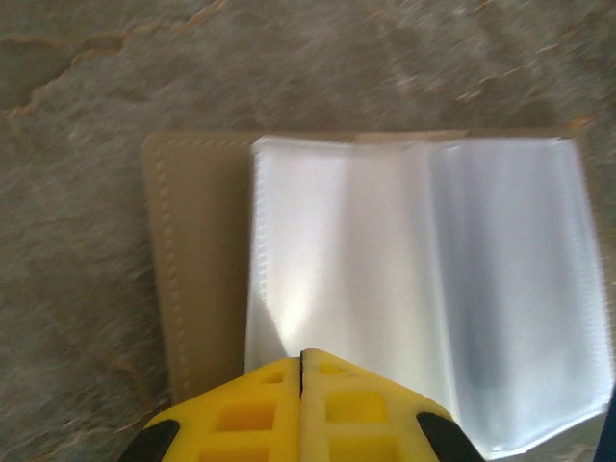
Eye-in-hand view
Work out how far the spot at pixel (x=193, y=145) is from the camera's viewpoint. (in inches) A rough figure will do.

4 in

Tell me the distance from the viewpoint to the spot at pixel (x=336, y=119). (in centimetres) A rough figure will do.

11 cm

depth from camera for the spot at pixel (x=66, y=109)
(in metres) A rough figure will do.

0.09 m

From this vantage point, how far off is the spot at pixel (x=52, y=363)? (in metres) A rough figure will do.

0.08 m

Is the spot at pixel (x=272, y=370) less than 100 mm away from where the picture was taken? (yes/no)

Yes

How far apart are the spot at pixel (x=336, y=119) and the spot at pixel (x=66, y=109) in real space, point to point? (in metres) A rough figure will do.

0.07 m

